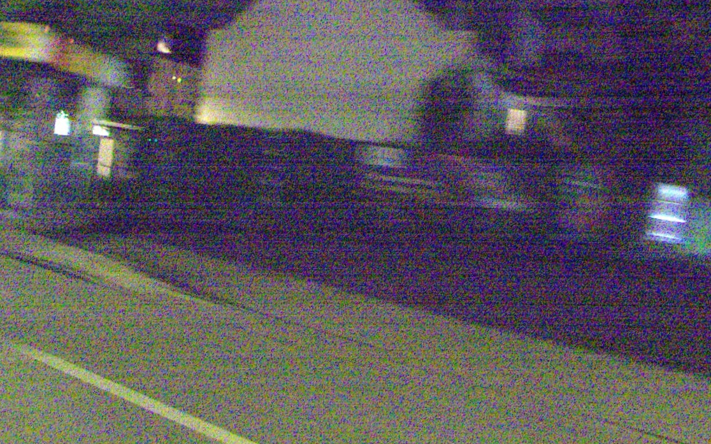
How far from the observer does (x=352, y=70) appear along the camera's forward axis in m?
19.6

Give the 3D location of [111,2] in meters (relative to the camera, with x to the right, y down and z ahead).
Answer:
(-3.41, -2.96, 8.67)

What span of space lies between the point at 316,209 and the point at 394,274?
4191 millimetres

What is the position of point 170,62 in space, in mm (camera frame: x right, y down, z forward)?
(-11016, -9199, 37115)

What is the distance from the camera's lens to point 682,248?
19.9 m

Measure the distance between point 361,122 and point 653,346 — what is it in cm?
1388

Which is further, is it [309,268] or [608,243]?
[608,243]

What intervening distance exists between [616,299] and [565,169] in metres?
5.74

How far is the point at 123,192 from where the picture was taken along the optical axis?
41.9 ft

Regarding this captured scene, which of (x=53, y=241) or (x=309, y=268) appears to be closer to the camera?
(x=53, y=241)

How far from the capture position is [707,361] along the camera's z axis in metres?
6.21

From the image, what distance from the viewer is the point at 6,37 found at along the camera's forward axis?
8491mm

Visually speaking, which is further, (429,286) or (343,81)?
(343,81)

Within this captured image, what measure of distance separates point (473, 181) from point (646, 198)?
6150mm

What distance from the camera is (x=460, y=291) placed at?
832 centimetres

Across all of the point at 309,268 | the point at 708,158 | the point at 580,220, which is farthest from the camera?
the point at 708,158

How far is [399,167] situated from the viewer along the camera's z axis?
1284 centimetres

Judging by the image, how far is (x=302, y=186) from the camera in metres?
12.7

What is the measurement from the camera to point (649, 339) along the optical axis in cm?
682

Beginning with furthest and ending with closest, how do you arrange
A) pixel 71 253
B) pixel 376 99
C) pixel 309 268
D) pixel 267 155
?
pixel 376 99
pixel 267 155
pixel 309 268
pixel 71 253

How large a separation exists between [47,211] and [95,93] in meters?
2.80

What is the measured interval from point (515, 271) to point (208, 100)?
15357 mm

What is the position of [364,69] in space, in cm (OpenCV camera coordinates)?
(26, -457, 1942)
